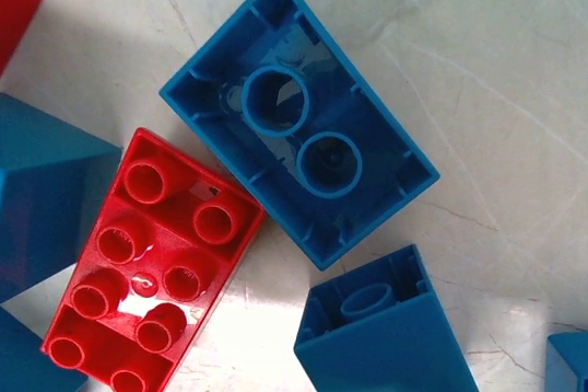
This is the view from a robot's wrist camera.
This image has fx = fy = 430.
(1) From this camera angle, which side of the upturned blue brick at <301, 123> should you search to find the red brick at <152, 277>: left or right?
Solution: left
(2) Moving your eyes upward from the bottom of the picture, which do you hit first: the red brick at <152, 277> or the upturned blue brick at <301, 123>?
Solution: the red brick
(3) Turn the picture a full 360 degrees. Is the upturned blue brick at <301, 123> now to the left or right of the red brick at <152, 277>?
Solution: right
